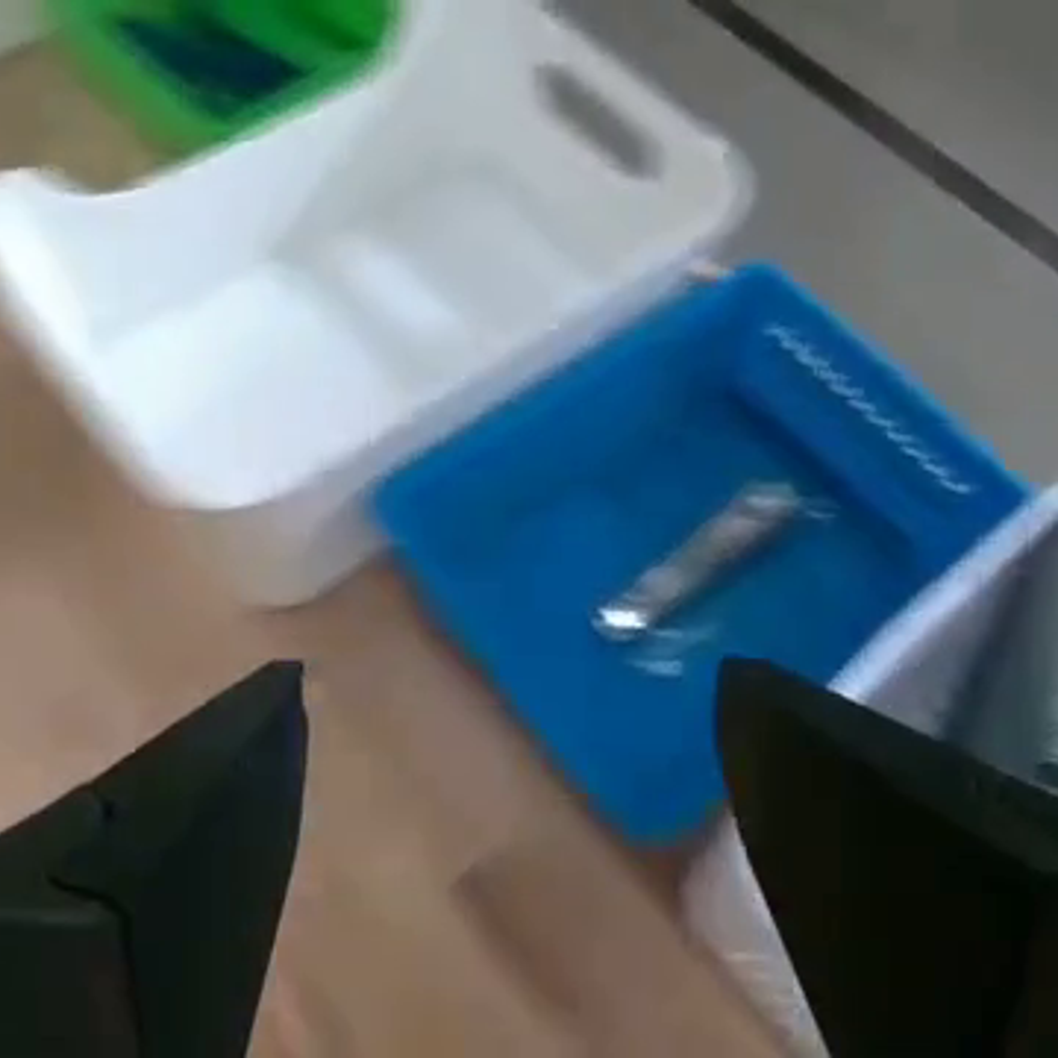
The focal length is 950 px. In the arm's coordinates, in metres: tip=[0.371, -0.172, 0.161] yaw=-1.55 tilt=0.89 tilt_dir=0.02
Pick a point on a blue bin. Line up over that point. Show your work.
Blue bin: pixel (742, 395)
Where the gripper would land: (476, 912)
Gap right in the picture ≈ 0.092 m
Gap up in the picture ≈ 0.162 m
Picture right, in the arm's axes = (cos(yaw), sin(yaw)) = (cos(-1.55), sin(-1.55)) = (0.021, -1.000)
Picture up, in the arm's axes = (-sin(yaw), cos(yaw)) = (1.000, 0.021)
Move = gap right × picture right + gap up × picture up = 0.092 × (0.021, -1.000) + 0.162 × (1.000, 0.021) = (0.164, -0.089) m
Goal = tip + move = (0.371, -0.172) + (0.164, -0.089) = (0.535, -0.261) m
Distance to move = √(0.164² + (-0.089)²) = 0.187 m
Already lined up (within 0.02 m)? 0.187 ≥ 0.02, so no
